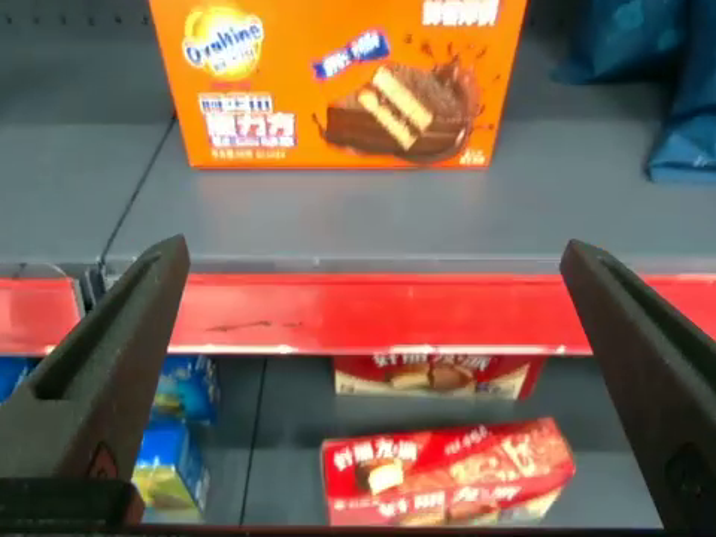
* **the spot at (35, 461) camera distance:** 6.4 cm
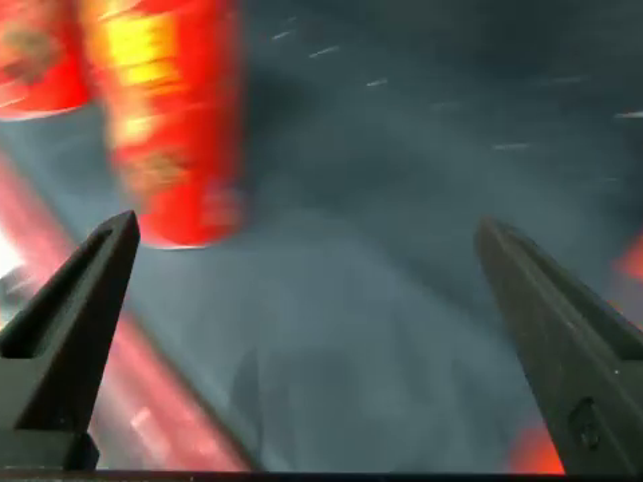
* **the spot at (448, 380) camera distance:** 24.4 cm
